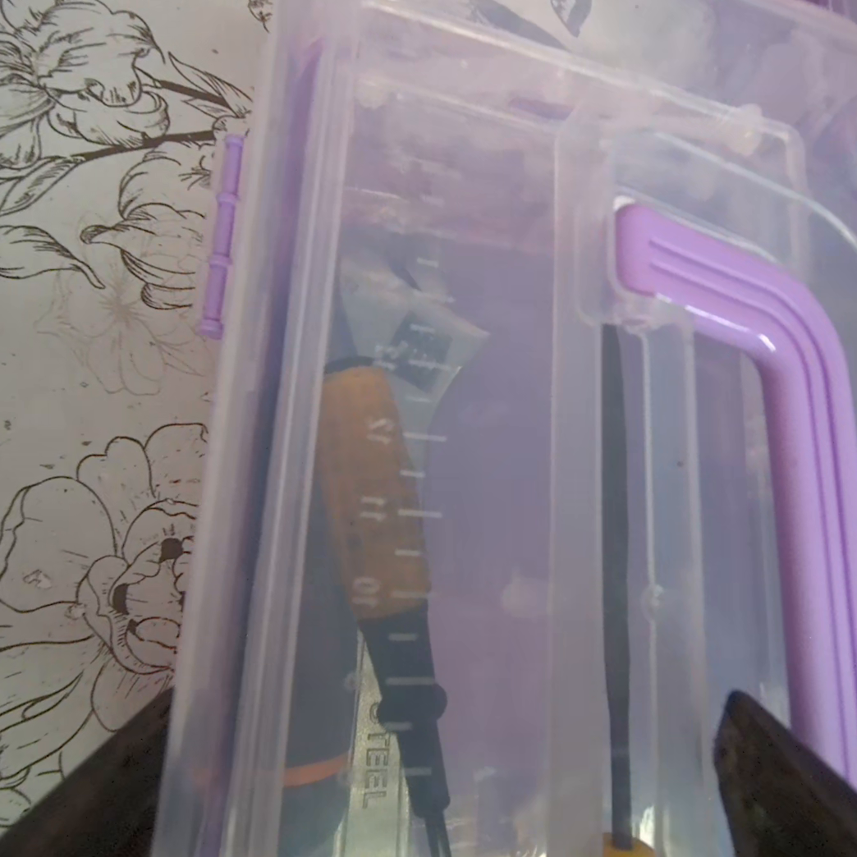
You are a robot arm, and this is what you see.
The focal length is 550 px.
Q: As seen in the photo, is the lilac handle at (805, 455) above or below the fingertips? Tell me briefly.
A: The lilac handle at (805, 455) appears above the fingertips in the photo.
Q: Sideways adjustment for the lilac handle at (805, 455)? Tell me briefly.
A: Close to 6.4 centimetres right.
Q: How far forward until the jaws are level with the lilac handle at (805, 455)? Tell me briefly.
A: 2.6 centimetres more.
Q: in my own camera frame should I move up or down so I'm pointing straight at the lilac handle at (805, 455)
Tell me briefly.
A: Up.
